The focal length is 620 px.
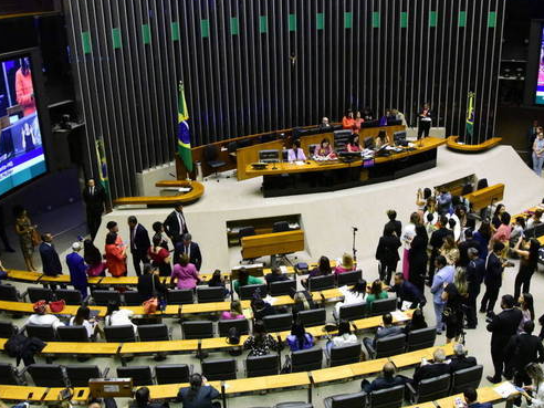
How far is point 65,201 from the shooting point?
54.9 ft

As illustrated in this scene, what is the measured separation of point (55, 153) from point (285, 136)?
6.42m

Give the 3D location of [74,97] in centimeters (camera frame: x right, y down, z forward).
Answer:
(-431, -232, 1400)

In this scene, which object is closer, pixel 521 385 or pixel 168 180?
pixel 521 385

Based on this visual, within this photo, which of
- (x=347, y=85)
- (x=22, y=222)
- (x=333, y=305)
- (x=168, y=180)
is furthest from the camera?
(x=347, y=85)

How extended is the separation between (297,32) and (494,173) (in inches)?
271

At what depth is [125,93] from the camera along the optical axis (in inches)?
592

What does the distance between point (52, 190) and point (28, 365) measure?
8.65m

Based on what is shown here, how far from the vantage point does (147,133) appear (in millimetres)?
15755

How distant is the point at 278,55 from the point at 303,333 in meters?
11.4

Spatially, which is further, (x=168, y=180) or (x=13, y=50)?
(x=168, y=180)

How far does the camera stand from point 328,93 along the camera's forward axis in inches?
752

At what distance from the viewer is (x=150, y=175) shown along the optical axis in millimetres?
15889

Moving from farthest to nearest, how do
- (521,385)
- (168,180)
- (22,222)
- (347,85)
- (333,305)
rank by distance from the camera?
(347,85) > (168,180) > (22,222) > (333,305) > (521,385)

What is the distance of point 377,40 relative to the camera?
62.8 feet

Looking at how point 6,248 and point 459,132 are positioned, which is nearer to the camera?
point 6,248

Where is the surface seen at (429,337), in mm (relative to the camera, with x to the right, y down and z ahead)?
(2161, 1835, 8424)

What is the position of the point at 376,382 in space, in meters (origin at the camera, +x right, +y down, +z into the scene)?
(1.23, 2.10, 7.26)

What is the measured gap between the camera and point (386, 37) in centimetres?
1917

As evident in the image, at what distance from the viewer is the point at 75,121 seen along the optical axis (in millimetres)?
14060

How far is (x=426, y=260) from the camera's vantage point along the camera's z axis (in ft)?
33.4

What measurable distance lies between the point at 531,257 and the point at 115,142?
972cm

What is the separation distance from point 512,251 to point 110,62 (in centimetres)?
967
